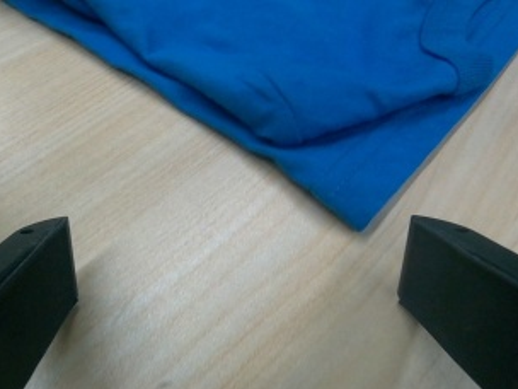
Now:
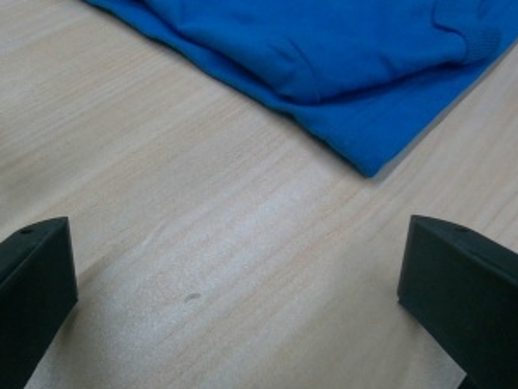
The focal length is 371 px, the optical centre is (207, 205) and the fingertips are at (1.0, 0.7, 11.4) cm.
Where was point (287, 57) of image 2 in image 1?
[264, 96]
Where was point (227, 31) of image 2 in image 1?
[199, 62]
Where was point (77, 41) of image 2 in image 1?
[35, 72]
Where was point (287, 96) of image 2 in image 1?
[266, 138]
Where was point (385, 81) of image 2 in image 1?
[373, 118]
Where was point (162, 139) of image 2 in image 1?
[130, 189]
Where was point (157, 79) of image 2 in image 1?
[124, 116]
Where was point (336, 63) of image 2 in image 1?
[319, 102]
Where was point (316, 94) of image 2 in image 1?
[297, 136]
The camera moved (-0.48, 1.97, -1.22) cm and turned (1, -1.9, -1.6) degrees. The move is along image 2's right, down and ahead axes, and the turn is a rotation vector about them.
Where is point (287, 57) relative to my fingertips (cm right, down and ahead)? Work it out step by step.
Match in image 1: (264, 96)
Lens distortion: small
With the camera's turn undone = (264, 96) rotated by (-1, 1.9, 1.6) degrees = (279, 104)
Disparity in y = 104 - 57 = 47 px
Pixels from centre = 104 - 205 = -101 px
Depth = (focal length × move down - pixels from centre × move ahead) / disparity = (371 × 1.97 - (-101) × (-1.22)) / 47 = (730.87 - 123.22) / 47 = 607.65 / 47 = 12.9 cm
Right of the camera = (x - centre x) × depth / focal length = (287 - 207) × 12.9 / 371 = 2.8 cm
Down from the camera = (y - centre y) × depth / focal length = (57 - 205) × 12.9 / 371 = -5.1 cm
Offset = (right, down, depth) - fingertips = (2.8, -5.1, 12.9) - (1.0, 0.7, 11.4) = (1.8, -5.8, 1.5) cm
Would the fingertips close on that exact spot? no
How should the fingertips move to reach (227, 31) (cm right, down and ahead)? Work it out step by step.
Match in image 1: (199, 62)
Lens distortion: small
With the camera's turn undone = (199, 62) rotated by (-1, 1.9, 1.6) degrees = (215, 69)
Disparity in y = 69 - 31 = 38 px
Pixels from centre = 69 - 205 = -136 px
Depth = (focal length × move down - pixels from centre × move ahead) / disparity = (371 × 1.97 - (-136) × (-1.22)) / 38 = (730.87 - 165.92) / 38 = 564.95 / 38 = 14.9 cm
Right of the camera = (x - centre x) × depth / focal length = (227 - 207) × 14.9 / 371 = 0.8 cm
Down from the camera = (y - centre y) × depth / focal length = (31 - 205) × 14.9 / 371 = -7.0 cm
Offset = (right, down, depth) - fingertips = (0.8, -7.0, 14.9) - (1.0, 0.7, 11.4) = (-0.2, -7.7, 3.5) cm
Would the fingertips close on that exact spot? no
